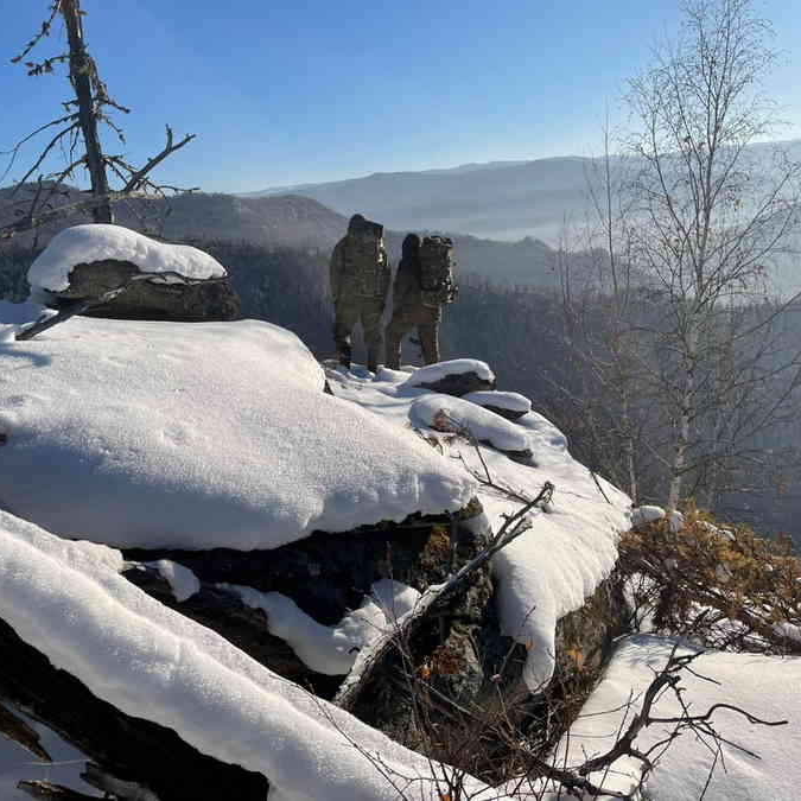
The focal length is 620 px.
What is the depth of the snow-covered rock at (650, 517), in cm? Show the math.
Edge pixels: (630, 518), (666, 511)
True span ≈ 32.1 cm
Span in pixels = √((666 − 630)² + (518 − 511)²) = 37 px
Depth = focal length × true span ÷ span in pixels = 620 × 32.1 ÷ 37 = 537.9 cm
